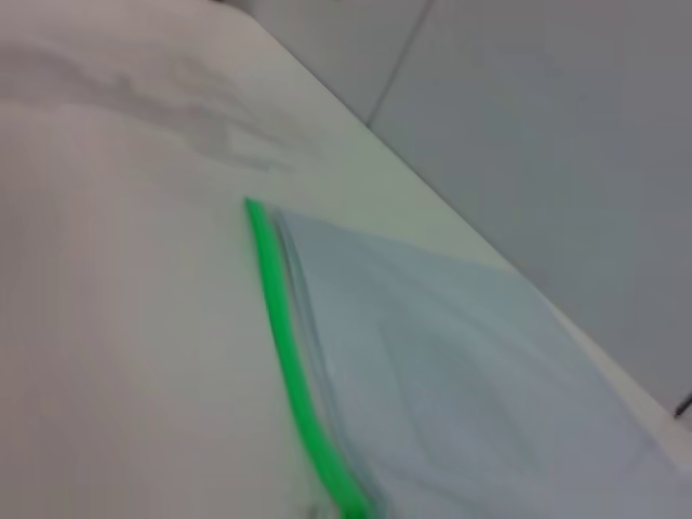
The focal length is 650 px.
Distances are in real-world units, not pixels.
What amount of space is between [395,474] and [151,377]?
0.10 metres

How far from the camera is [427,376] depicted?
0.34 metres

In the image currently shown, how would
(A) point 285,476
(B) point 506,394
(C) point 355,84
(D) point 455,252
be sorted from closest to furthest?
(A) point 285,476, (B) point 506,394, (D) point 455,252, (C) point 355,84

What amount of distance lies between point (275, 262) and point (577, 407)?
0.636 feet

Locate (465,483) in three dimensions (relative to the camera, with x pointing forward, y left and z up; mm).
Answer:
(282, -48, -95)

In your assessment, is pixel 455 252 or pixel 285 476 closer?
pixel 285 476

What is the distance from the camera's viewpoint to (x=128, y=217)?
336 mm

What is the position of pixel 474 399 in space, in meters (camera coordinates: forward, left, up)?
(0.339, -0.062, -0.072)

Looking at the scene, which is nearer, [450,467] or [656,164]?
[450,467]

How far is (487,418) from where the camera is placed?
0.33m

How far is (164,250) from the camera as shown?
1.075 ft

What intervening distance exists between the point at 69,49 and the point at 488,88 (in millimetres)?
332

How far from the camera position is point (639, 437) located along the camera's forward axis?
38.7 centimetres

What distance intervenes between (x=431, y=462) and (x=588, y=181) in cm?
29.5

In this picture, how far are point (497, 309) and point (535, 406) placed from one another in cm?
9.2

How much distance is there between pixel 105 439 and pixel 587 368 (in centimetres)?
31.7

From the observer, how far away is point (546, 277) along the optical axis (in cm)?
52.1

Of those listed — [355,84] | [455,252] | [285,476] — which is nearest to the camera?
[285,476]

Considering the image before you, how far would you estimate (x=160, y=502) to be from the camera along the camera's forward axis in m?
0.21

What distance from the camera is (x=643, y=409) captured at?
42.1 cm

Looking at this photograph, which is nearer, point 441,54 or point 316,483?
point 316,483

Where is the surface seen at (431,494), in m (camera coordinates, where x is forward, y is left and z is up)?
(0.267, -0.032, -0.095)

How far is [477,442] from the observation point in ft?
1.01
